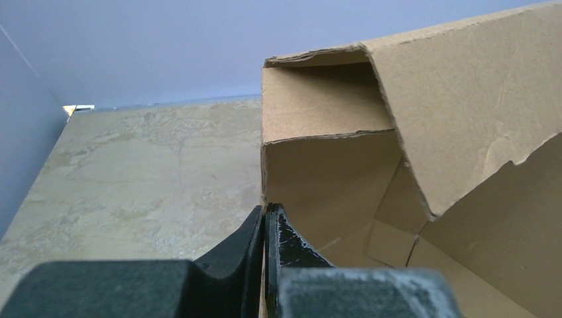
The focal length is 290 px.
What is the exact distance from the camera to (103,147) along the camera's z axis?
489mm

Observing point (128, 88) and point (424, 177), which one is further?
point (128, 88)

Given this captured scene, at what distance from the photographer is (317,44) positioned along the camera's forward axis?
0.548 m

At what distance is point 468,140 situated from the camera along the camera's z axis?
0.107m

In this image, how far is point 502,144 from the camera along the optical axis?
114 mm

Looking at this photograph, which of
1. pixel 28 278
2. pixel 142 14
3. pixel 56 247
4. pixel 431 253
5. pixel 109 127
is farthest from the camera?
pixel 109 127

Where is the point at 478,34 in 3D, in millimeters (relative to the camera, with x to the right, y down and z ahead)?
(79, -52, 115)

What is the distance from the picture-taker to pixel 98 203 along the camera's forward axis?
41.7cm

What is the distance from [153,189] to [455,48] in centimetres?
42.7

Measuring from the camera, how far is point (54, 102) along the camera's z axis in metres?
0.551

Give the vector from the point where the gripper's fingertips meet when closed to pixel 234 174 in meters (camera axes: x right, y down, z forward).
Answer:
(-0.072, -0.004, 0.301)

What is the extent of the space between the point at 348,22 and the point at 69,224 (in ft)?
1.834

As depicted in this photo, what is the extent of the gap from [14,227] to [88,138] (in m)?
0.175

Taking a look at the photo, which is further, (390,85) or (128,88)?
(128,88)

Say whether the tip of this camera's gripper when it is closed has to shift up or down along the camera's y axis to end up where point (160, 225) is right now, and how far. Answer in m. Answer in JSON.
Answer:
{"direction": "down", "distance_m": 0.064}

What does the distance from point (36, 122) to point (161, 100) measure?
8.34 inches

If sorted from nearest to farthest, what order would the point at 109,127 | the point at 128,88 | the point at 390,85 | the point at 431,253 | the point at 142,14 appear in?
the point at 390,85
the point at 431,253
the point at 142,14
the point at 109,127
the point at 128,88

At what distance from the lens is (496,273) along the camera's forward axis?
0.924 feet

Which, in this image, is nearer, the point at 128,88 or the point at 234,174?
the point at 234,174

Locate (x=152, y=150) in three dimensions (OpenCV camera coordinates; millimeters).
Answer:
(-228, -20, 485)

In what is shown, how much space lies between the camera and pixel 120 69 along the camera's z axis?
1.759ft

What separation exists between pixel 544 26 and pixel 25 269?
53.8 cm

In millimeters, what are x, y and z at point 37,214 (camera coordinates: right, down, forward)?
(-357, 77, 404)

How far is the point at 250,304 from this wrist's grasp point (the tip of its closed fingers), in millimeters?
74

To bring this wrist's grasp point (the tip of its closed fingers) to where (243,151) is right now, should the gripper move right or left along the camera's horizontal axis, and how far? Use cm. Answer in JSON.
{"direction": "left", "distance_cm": 6.3}

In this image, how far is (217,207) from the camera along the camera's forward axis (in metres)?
0.411

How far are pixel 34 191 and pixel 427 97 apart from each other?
551mm
